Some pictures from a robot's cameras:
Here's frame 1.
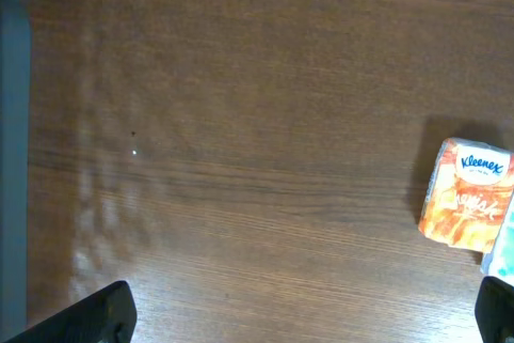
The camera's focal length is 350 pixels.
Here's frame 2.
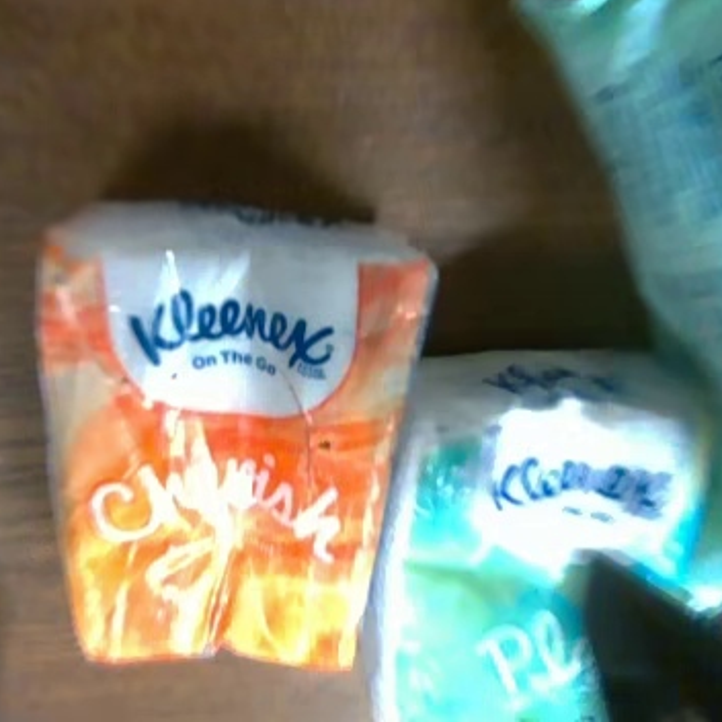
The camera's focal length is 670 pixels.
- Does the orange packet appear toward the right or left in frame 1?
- Right.
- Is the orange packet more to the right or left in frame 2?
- Left.
